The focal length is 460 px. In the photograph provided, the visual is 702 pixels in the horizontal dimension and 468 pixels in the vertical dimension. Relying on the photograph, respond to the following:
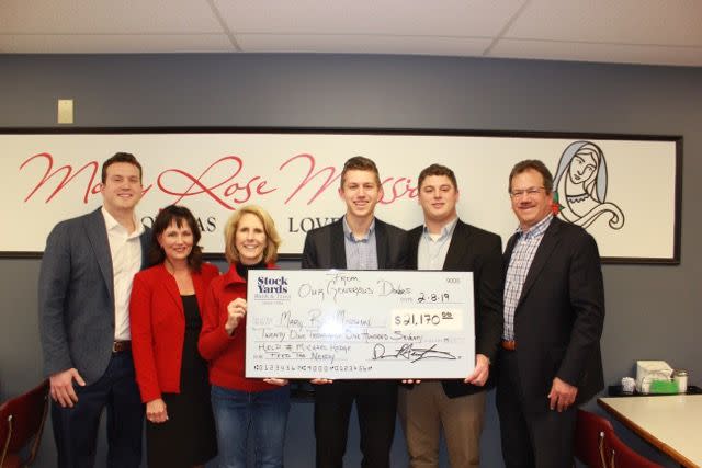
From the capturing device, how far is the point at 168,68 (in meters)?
2.85

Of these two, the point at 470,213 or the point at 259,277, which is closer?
the point at 259,277

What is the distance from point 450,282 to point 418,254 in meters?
0.29

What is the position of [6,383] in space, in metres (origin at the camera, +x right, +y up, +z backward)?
(-2.09, -0.90, -2.80)

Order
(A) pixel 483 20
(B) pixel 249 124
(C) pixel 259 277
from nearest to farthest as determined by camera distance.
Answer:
(C) pixel 259 277 → (A) pixel 483 20 → (B) pixel 249 124

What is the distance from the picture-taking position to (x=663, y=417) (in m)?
2.34

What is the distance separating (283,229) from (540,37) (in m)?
1.83

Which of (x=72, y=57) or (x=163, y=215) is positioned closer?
(x=163, y=215)

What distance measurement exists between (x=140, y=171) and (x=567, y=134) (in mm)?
2477

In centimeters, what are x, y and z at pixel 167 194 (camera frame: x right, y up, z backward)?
(-112, 24, -281)

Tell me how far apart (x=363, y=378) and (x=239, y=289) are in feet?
2.20

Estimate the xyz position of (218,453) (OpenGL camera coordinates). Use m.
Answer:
(-0.69, -1.14, -2.41)

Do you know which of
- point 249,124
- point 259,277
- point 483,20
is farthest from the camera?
point 249,124

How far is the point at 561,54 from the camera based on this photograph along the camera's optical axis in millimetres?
2795

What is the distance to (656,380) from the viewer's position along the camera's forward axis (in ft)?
9.00

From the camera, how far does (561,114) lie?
9.47ft

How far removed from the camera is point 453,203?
2.22 meters

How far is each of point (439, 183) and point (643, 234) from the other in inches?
62.1

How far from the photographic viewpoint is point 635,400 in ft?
8.62

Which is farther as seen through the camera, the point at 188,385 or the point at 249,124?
the point at 249,124

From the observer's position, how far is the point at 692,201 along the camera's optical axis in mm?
2928

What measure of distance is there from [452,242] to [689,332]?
190 cm

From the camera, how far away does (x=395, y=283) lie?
2.04 meters
